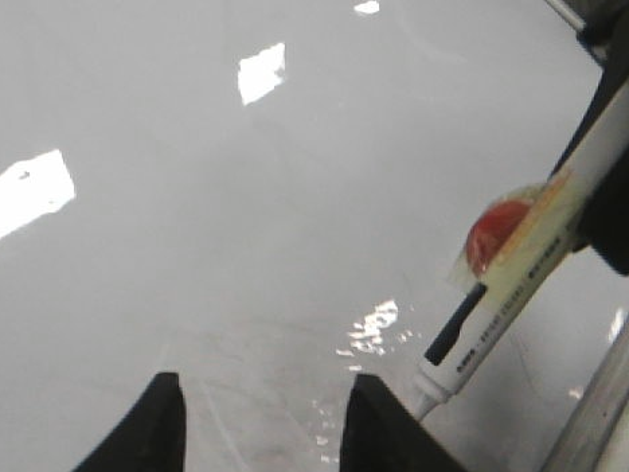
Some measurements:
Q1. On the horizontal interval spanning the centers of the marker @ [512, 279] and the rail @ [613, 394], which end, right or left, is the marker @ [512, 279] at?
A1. left

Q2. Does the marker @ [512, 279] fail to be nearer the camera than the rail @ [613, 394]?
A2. no

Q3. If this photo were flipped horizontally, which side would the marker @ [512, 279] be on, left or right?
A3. left

